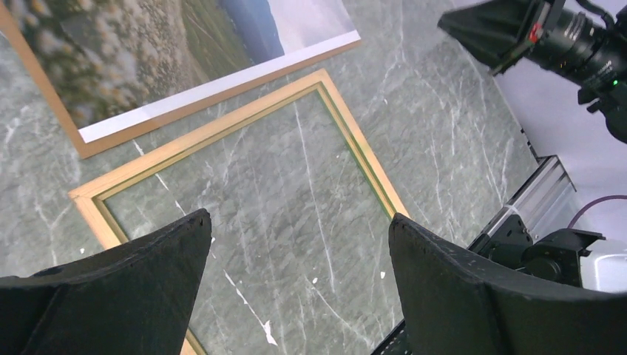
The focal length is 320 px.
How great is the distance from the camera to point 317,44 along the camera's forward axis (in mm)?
460

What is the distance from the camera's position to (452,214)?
52.9cm

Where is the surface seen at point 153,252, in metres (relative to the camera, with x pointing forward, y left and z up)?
(0.095, 0.047, -0.022)

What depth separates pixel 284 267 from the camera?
40.5 cm

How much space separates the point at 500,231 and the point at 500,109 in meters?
0.234

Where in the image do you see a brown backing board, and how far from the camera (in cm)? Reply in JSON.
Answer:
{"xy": [80, 144], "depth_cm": 33.1}

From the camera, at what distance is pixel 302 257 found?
0.416m

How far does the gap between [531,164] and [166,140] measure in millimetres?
660

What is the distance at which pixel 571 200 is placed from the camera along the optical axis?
66.0 centimetres

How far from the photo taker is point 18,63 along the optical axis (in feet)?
1.050

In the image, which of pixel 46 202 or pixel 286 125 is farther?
pixel 286 125

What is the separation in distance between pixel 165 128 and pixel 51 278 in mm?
331

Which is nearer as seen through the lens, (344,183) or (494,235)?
(344,183)

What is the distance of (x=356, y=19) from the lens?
19.70 inches

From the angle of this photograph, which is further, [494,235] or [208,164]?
[494,235]

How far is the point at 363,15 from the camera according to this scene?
0.508 metres

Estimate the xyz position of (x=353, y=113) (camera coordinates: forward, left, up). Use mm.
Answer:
(476, -60, 98)

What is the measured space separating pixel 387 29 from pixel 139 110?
398mm
